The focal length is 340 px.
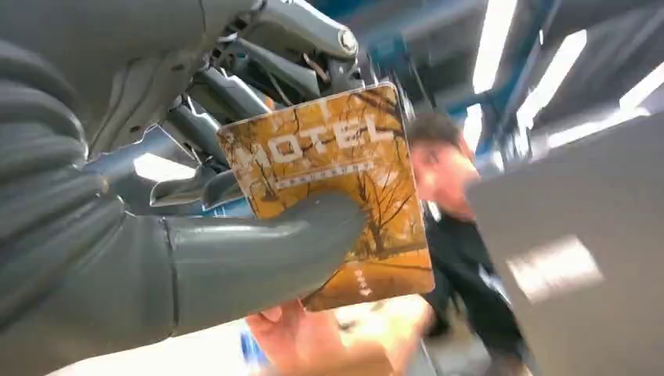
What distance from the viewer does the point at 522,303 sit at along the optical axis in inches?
12.99

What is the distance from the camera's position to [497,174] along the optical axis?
339 millimetres

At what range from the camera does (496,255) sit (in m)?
0.337

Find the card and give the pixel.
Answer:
(390, 199)

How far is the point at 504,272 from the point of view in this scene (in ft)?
1.100

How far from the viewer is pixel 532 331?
326mm
